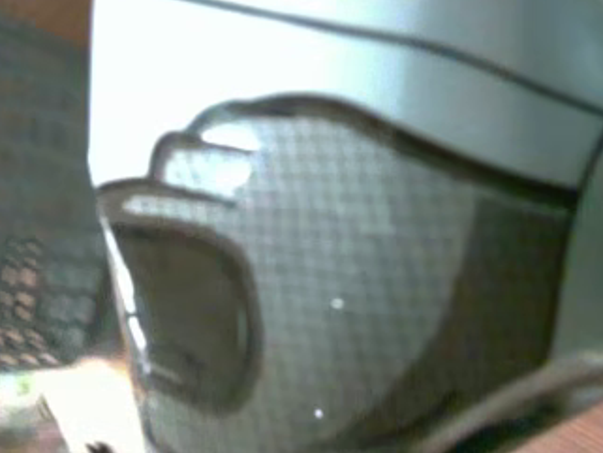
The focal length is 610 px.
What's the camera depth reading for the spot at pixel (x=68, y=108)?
about 0.600 meters
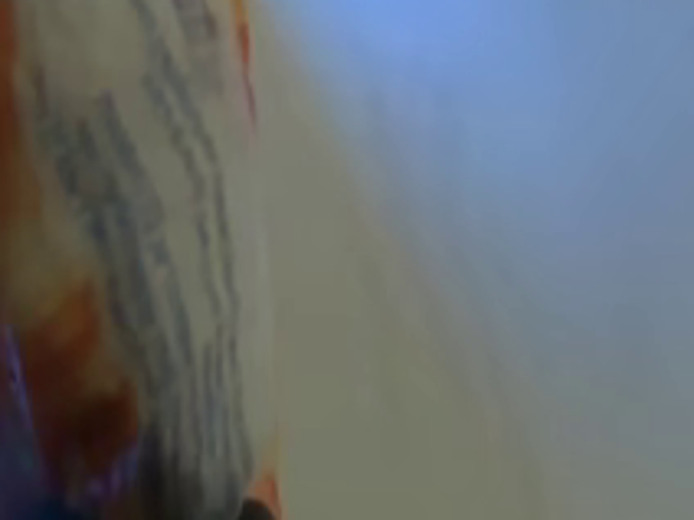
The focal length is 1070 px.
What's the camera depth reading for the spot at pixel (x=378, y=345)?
about 0.243 meters
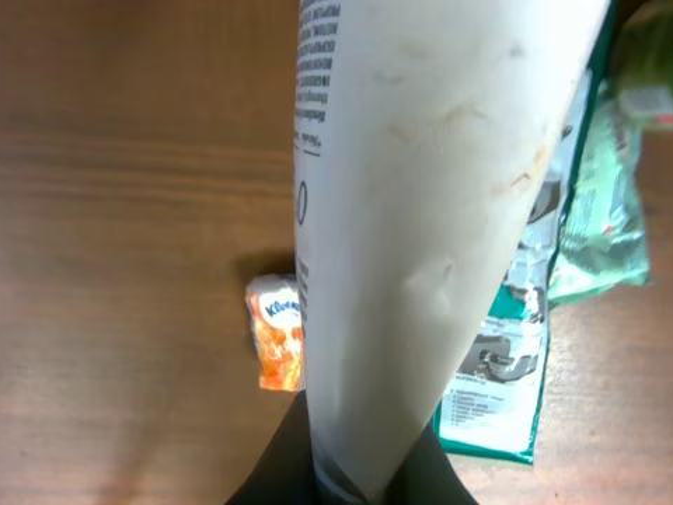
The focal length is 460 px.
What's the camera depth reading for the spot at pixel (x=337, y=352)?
about 0.066 meters
